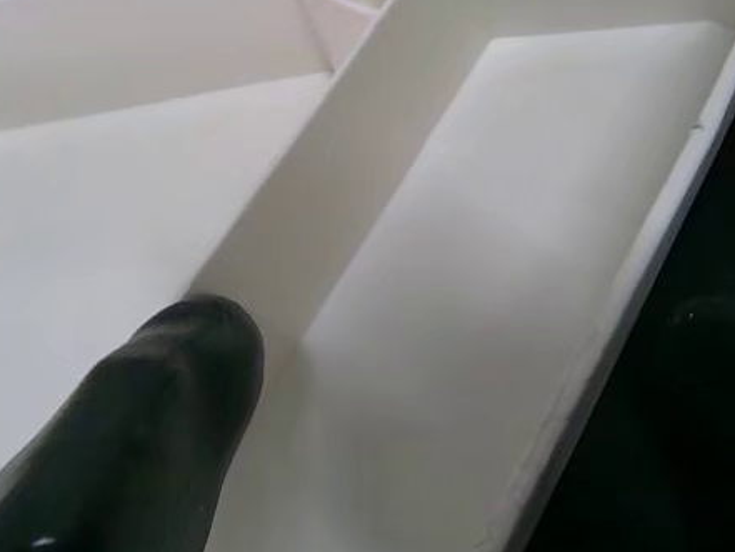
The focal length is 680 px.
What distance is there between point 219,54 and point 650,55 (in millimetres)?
106

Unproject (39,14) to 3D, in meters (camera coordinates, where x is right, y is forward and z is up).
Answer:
(-0.090, 0.194, 0.072)

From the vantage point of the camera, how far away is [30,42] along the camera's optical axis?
7.87 inches

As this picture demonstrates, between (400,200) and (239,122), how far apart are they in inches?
2.43

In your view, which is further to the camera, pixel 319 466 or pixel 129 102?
pixel 129 102

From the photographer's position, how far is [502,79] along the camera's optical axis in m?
0.149

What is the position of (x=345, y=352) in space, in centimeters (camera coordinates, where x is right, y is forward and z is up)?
(-0.4, 12.6, -1.4)

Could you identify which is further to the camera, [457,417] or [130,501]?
[457,417]

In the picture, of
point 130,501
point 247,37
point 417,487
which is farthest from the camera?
point 247,37

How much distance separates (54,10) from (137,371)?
157 millimetres

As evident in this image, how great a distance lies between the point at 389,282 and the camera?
5.19 inches

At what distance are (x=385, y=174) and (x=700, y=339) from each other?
72mm

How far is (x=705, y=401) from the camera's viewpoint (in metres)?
0.084

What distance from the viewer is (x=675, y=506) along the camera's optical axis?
87mm

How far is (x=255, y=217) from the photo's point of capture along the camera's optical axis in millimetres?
126

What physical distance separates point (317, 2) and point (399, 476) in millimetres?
104

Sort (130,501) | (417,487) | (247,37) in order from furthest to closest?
(247,37) > (417,487) > (130,501)

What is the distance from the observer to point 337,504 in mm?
108

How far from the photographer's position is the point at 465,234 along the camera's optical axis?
0.434 feet

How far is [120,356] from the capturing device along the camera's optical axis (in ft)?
0.259

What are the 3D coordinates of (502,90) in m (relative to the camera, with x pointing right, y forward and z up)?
(0.030, 0.148, 0.040)
